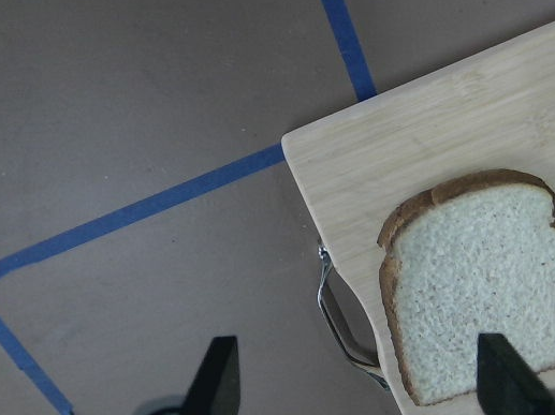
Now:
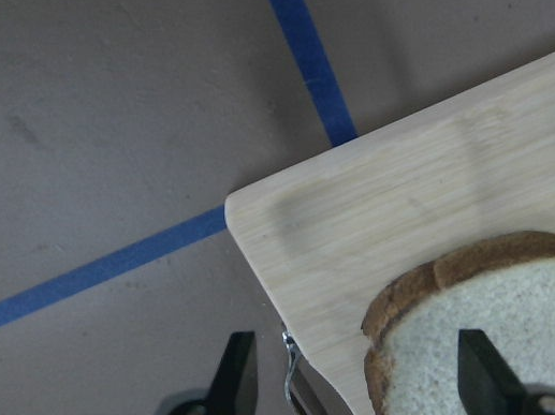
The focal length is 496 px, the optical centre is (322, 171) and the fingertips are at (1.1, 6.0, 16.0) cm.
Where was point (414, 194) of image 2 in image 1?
[417, 134]
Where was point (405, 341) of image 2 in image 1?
[409, 248]
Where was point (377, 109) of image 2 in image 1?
[390, 75]
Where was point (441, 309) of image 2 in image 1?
[436, 222]
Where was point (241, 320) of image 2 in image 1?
[287, 237]
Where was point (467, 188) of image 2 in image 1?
[455, 131]
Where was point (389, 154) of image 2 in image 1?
[398, 103]
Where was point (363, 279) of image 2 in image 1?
[379, 201]
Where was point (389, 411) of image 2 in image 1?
[397, 308]
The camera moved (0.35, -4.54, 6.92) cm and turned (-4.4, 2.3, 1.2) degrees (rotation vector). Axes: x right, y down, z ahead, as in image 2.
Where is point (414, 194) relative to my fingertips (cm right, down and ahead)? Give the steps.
In image 1: (417, 134)
Lens distortion: small
With the camera's turn undone = (417, 134) rotated by (4.4, -2.3, -1.2) degrees = (396, 94)
Parallax in y = 94 - 194 = -100 px
Pixels from centre = 94 - 171 = -77 px
Depth = (focal length × move down - pixels from centre × move ahead) / parallax = (496 × (-4.54) - (-77) × 6.92) / (-100) = (-2251.84 - (-532.84)) / (-100) = -1719 / (-100) = 17.2 cm
Right of the camera = (x - centre x) × depth / focal length = (414 - 322) × 17.2 / 496 = 3.2 cm
Down from the camera = (y - centre y) × depth / focal length = (194 - 171) × 17.2 / 496 = 0.8 cm
Offset = (right, down, depth) - fingertips = (3.2, 0.8, 17.2) - (1.1, 6.0, 16.0) = (2.1, -5.2, 1.2) cm
Would closing now pinch that exact spot? no
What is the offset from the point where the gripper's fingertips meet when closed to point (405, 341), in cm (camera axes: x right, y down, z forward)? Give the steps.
In image 1: (409, 248)
Lens distortion: small
With the camera's turn undone = (409, 248) rotated by (4.4, -2.3, -1.2) degrees = (389, 207)
Parallax in y = 207 - 341 = -134 px
Pixels from centre = 207 - 171 = 36 px
Depth = (focal length × move down - pixels from centre × move ahead) / parallax = (496 × (-4.54) - 36 × 6.92) / (-134) = (-2251.84 - 249.12) / (-134) = -2500.96 / (-134) = 18.7 cm
Right of the camera = (x - centre x) × depth / focal length = (405 - 322) × 18.7 / 496 = 3.1 cm
Down from the camera = (y - centre y) × depth / focal length = (341 - 171) × 18.7 / 496 = 6.4 cm
Offset = (right, down, depth) - fingertips = (3.1, 6.4, 18.7) - (1.1, 6.0, 16.0) = (2.0, 0.4, 2.7) cm
Would closing now pinch that exact spot? no
